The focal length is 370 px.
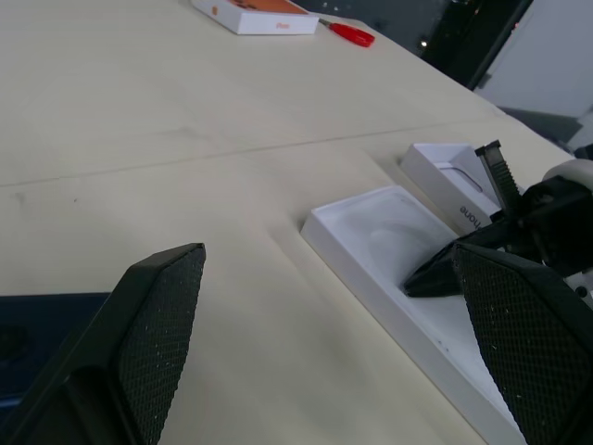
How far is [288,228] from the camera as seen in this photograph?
234 millimetres

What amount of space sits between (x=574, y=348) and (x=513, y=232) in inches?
6.60

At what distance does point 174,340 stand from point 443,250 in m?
0.19

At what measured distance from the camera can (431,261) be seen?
0.722 feet

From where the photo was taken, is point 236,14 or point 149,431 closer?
point 149,431

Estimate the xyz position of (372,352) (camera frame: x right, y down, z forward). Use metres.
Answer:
(0.039, 0.067, 0.187)

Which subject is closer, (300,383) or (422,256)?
(300,383)

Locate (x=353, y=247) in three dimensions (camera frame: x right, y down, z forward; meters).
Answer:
(0.036, 0.015, 0.230)

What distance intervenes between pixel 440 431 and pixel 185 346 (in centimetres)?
13.9

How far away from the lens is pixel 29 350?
0.13 metres

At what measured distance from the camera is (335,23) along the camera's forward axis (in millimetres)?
677

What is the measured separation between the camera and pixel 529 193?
0.21m

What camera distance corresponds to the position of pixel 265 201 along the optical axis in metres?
0.25

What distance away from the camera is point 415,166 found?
13.42 inches

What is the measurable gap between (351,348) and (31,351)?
0.14 meters

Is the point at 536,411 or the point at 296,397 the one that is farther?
the point at 296,397

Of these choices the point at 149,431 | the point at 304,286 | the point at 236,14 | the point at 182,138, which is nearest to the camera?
the point at 149,431

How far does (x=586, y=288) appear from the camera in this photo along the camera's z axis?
187 millimetres

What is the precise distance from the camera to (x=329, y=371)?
0.17m

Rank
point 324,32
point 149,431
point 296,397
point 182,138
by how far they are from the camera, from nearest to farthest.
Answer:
point 149,431
point 296,397
point 182,138
point 324,32

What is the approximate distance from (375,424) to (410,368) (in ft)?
0.13

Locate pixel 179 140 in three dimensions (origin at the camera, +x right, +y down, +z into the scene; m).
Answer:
(-0.086, -0.061, 0.267)

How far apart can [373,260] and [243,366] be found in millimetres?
107
